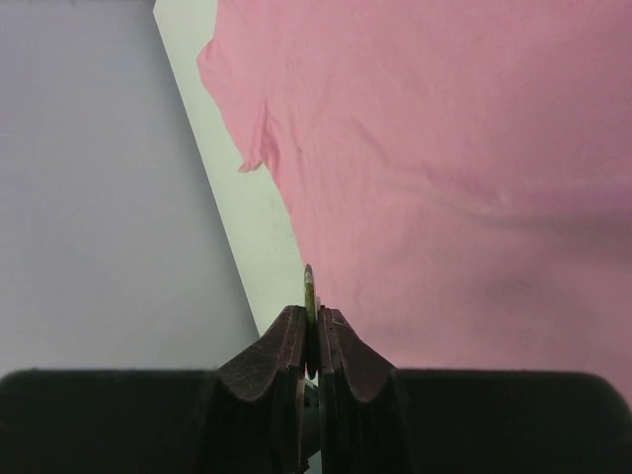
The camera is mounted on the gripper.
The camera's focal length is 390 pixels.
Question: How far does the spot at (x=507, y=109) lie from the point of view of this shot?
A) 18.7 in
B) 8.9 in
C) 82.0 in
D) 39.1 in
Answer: B

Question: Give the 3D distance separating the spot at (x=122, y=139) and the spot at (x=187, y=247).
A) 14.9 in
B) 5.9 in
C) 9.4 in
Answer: C

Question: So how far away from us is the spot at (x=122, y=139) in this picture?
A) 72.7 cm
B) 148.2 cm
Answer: A

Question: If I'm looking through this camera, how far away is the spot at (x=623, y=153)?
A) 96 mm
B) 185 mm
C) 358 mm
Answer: B

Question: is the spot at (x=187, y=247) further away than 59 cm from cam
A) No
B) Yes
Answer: B

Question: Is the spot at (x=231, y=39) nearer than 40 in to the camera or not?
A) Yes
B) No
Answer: A

